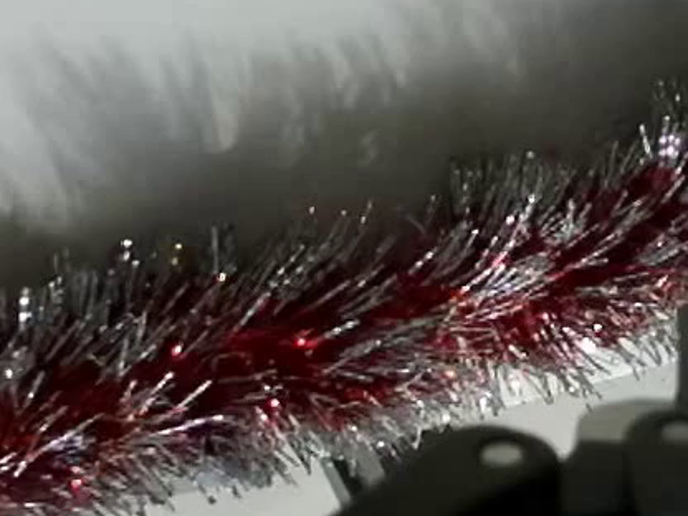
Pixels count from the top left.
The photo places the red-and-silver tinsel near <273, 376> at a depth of 36.1 centimetres.
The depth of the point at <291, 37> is 34.7 centimetres.
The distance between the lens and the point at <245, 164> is 36.2 centimetres.
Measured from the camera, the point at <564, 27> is 36.9 centimetres away.
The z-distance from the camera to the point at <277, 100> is 35.5 centimetres.
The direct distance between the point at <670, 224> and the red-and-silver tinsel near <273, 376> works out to 12.8 centimetres.
